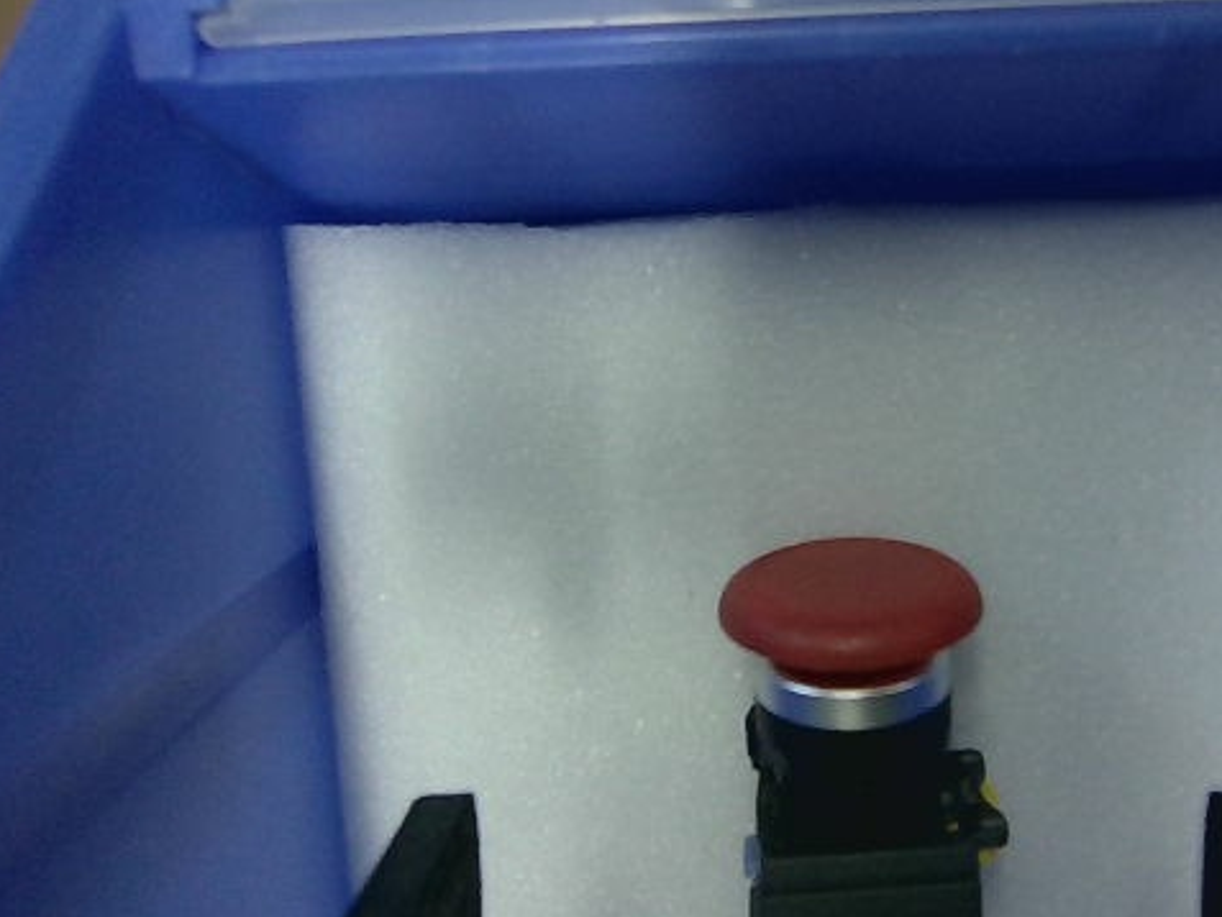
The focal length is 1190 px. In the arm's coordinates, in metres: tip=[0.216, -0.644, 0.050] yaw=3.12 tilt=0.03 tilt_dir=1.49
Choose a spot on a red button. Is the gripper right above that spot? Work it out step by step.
Red button: at (851, 610)
Going straight down, the gripper lands at: (847, 781)
Gap right in the picture ~ 0.000 m
Gap up in the picture ~ 0.027 m
Picture right, in the arm's axes = (cos(yaw), sin(yaw)) = (cos(3.12), sin(3.12)) = (-1.000, 0.022)
Picture up, in the arm's axes = (-sin(yaw), cos(yaw)) = (-0.022, -1.000)
Move = gap right * picture right + gap up * picture up = 0.000 * (-1.000, 0.022) + 0.027 * (-0.022, -1.000) = (-0.001, -0.027) m
New position = tip + move = (0.216, -0.644) + (-0.001, -0.027) = (0.215, -0.671) m
Length of the move = sqrt((-0.001)**2 + (-0.027)**2) = 0.027 m
Lined up (within 0.02 m)? 0.027 >= 0.02, so no
